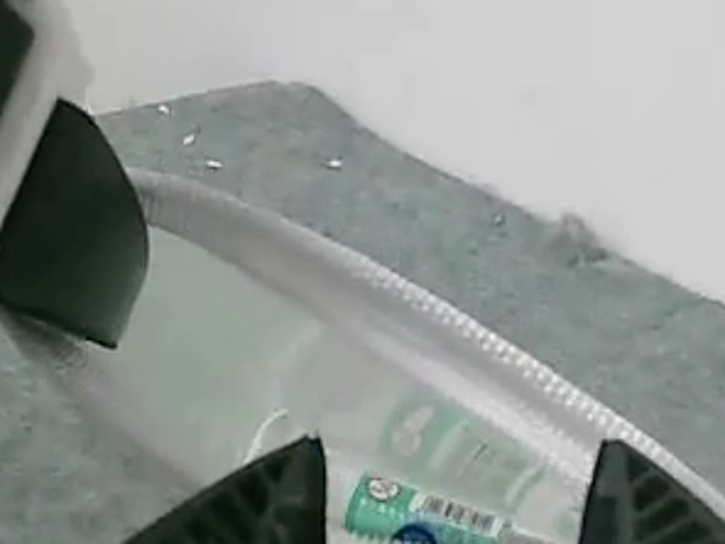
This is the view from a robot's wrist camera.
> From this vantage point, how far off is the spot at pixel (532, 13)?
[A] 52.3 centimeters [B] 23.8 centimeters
A
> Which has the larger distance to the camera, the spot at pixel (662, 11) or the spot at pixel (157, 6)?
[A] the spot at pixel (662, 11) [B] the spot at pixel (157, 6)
B
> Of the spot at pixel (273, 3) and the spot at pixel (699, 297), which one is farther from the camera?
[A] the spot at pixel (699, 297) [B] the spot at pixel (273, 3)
B
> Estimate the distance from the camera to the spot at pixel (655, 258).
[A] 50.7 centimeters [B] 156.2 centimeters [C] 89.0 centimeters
A
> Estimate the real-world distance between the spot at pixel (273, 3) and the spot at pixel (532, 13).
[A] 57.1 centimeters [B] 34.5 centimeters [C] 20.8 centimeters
C
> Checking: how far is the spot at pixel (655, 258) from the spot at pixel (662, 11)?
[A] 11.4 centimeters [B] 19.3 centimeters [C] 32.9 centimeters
A
